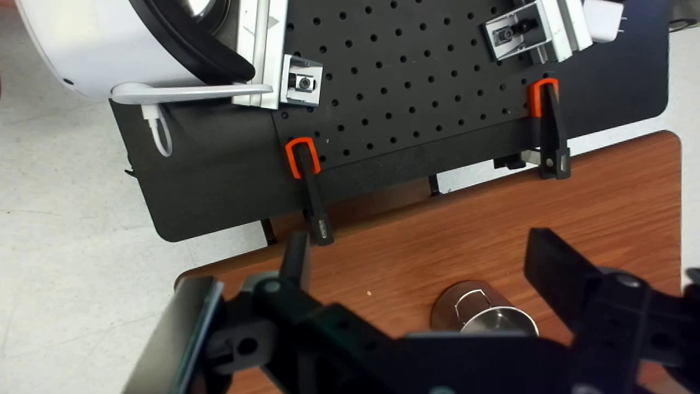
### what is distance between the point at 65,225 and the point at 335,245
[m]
about 0.947 meters

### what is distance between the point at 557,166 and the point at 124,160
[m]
about 0.996 meters

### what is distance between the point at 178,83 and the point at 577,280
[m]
about 0.236 meters

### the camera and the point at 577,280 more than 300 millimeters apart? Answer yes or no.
no

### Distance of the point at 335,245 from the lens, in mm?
about 417 millimeters

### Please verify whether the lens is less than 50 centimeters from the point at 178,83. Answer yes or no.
yes

